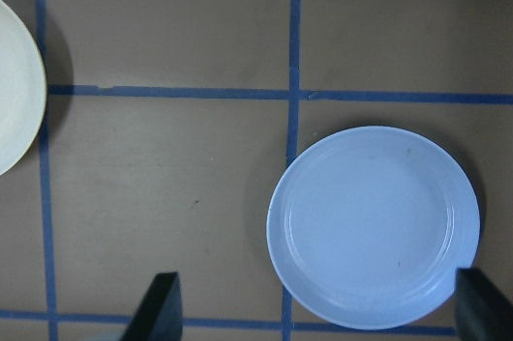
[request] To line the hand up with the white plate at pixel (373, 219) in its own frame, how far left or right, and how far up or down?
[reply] Right 7.8 cm, down 7.4 cm.
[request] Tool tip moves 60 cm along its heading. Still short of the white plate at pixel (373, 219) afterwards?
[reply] Nope.
